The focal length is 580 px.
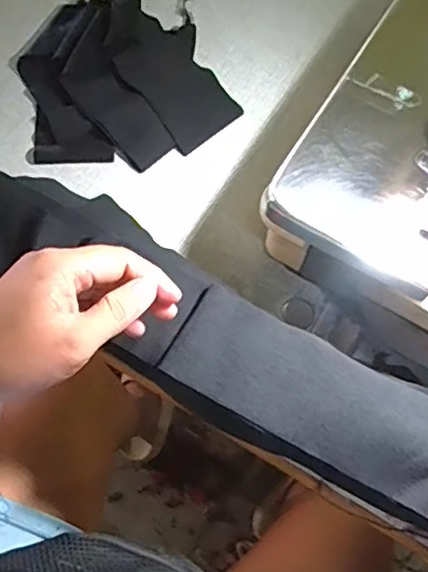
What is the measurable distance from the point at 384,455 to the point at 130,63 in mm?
361

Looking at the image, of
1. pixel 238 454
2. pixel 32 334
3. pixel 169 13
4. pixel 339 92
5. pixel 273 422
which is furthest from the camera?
pixel 238 454

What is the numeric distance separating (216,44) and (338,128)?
0.723 ft

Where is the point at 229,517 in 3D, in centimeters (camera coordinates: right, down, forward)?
(2.8, 43.7, 106.7)

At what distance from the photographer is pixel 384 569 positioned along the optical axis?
52.3cm

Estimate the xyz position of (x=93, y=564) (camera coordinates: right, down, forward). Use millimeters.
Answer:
(-84, 194, 387)

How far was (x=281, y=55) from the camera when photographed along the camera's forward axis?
553 mm

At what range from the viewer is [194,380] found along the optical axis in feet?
1.191

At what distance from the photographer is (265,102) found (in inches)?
20.59

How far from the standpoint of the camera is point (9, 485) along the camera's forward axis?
0.493 metres

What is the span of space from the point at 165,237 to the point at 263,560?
1.053 ft

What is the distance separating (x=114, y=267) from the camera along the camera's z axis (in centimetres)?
31.2

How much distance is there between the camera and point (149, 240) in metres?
0.425

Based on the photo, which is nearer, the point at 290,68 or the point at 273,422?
the point at 273,422

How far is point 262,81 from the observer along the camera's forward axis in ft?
1.754

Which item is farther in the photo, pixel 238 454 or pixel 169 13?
pixel 238 454

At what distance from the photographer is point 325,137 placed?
376 mm

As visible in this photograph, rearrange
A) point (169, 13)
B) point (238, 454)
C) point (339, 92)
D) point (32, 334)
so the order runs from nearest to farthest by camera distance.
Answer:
1. point (32, 334)
2. point (339, 92)
3. point (169, 13)
4. point (238, 454)

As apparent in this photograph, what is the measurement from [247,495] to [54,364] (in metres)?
0.846

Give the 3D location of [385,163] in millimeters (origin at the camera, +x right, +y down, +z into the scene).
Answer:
(103, -73, 371)

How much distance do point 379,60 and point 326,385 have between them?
0.705ft

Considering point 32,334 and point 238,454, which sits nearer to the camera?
point 32,334

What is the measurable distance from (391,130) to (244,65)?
0.676 ft
